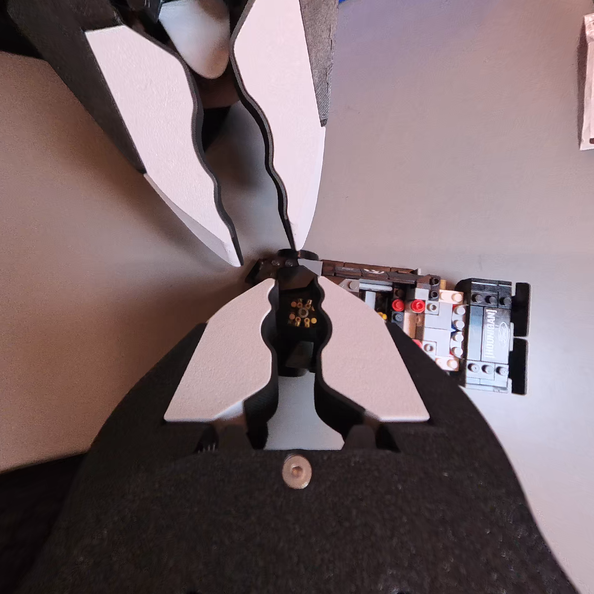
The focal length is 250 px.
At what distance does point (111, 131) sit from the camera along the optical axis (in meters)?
0.090

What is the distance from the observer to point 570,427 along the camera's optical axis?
16.5 centimetres

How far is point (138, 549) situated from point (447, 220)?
214 mm

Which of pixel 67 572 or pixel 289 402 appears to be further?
pixel 289 402

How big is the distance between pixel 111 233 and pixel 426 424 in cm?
22.1

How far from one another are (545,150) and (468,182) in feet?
0.200

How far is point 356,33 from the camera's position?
0.191 m

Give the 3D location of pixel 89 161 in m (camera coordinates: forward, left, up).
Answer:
(0.187, 0.156, 0.101)

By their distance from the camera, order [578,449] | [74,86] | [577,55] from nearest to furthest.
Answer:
[74,86] < [578,449] < [577,55]

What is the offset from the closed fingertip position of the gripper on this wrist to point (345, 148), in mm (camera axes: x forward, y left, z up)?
(40, -36, 102)

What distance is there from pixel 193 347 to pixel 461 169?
0.212m

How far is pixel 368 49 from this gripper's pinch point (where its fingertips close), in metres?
0.193

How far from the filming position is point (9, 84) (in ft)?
0.634

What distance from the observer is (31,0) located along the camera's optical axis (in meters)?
0.073

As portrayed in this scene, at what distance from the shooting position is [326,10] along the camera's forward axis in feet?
0.280

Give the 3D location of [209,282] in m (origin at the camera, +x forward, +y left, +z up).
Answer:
(0.178, 0.063, 0.010)

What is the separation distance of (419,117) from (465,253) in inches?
4.20

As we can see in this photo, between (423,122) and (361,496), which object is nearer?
(361,496)

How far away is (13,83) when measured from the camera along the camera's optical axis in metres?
0.193

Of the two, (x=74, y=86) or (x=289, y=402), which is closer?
(x=74, y=86)

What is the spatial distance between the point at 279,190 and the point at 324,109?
36 mm

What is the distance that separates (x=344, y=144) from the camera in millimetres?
184

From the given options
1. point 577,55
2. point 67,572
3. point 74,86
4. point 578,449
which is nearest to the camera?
point 67,572

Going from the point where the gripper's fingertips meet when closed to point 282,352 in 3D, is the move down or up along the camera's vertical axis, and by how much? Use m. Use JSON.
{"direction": "down", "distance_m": 0.041}

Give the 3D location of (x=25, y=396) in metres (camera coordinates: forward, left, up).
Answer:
(0.174, 0.189, -0.069)

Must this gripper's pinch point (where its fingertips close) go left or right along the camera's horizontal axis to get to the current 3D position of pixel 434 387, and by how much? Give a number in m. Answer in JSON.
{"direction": "right", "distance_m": 0.039}

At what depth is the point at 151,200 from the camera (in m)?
0.184
